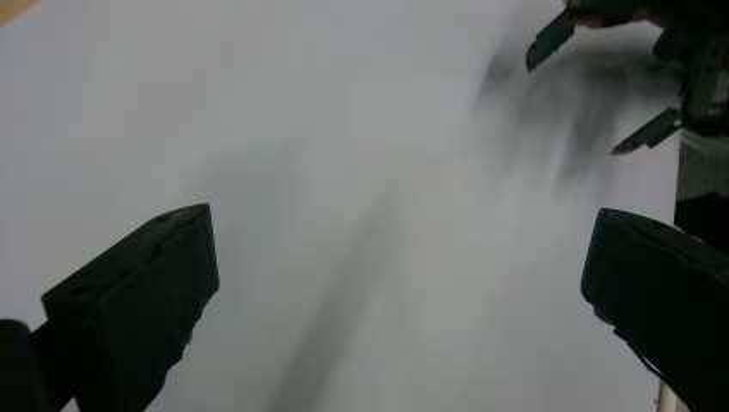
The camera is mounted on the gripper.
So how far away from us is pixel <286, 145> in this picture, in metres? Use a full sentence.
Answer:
Looking through the camera, pixel <286, 145> is about 0.257 metres away.
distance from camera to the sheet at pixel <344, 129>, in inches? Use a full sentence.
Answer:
The camera is separated from the sheet at pixel <344, 129> by 10.6 inches.
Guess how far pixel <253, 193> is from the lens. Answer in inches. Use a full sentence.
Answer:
From the lens, pixel <253, 193> is about 9.4 inches away.
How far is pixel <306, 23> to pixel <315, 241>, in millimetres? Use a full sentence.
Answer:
In the real scene, pixel <306, 23> and pixel <315, 241> are separated by 187 millimetres, point to point.
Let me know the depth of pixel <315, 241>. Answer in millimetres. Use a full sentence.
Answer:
Looking through the camera, pixel <315, 241> is about 232 millimetres away.
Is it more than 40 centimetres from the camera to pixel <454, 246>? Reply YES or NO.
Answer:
NO.
